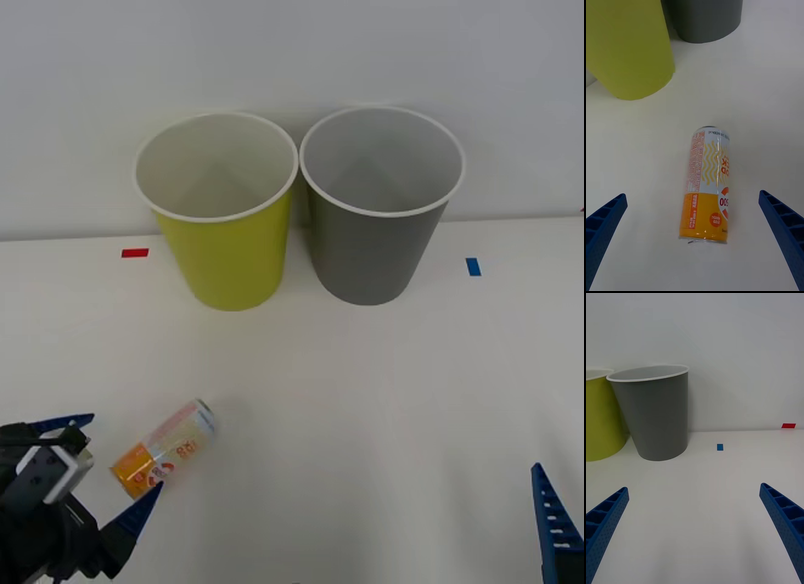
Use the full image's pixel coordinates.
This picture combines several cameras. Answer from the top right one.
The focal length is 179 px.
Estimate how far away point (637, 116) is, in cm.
34.1
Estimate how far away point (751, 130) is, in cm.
26.9
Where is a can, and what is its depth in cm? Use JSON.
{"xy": [707, 184], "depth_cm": 19.6}
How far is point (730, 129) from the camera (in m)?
0.279
